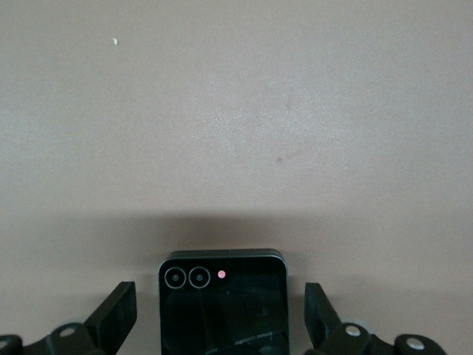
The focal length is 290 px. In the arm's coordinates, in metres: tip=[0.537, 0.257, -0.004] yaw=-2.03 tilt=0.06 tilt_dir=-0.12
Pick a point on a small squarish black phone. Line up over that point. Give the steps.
Small squarish black phone: pixel (222, 303)
Where the gripper would land: (220, 289)
Gap right in the picture ≈ 0.001 m
Gap up in the picture ≈ -0.005 m
Picture right, in the arm's axes = (cos(yaw), sin(yaw)) = (cos(-2.03), sin(-2.03)) = (-0.443, -0.896)
Picture up, in the arm's axes = (-sin(yaw), cos(yaw)) = (0.896, -0.443)
Move = gap right · picture right + gap up · picture up = 0.001 · (-0.443, -0.896) + (-0.005) · (0.896, -0.443) = (-0.005, 0.001) m
Goal = tip + move = (0.537, 0.257) + (-0.005, 0.001) = (0.532, 0.258) m
Length of the move = √((-0.005)² + 0.001²) = 0.005 m
Lined up to begin with (within 0.02 m)? 0.005 < 0.02, so yes
